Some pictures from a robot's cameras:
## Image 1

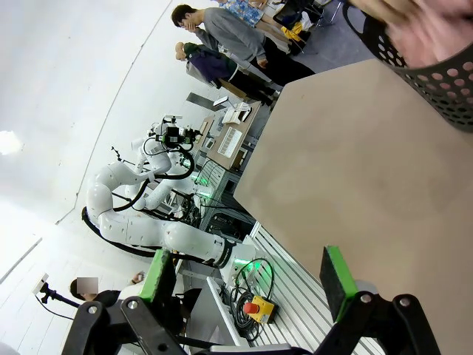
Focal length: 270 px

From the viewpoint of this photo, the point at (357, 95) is 66 cm away.
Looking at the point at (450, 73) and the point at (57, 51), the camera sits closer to the point at (450, 73).
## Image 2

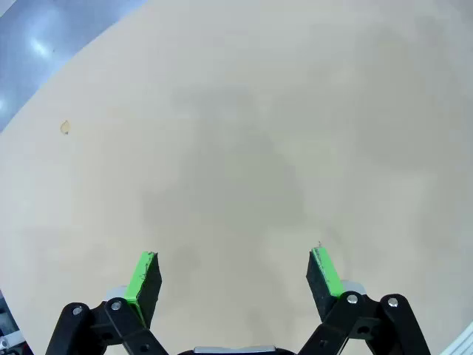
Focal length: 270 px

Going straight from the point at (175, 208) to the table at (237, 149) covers 8 cm.
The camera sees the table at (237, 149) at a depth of 26 cm.
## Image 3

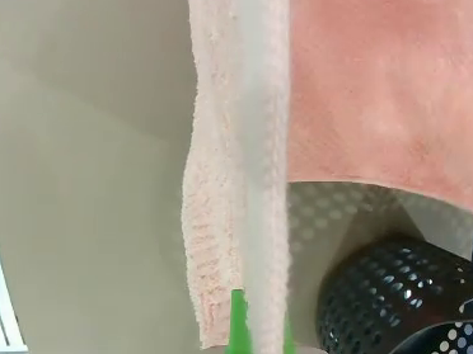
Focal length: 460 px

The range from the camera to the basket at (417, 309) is 36 cm.
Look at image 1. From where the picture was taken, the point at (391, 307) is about 9 cm away.
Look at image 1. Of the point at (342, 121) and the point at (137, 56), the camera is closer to the point at (342, 121).
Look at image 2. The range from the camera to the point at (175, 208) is 26 cm.
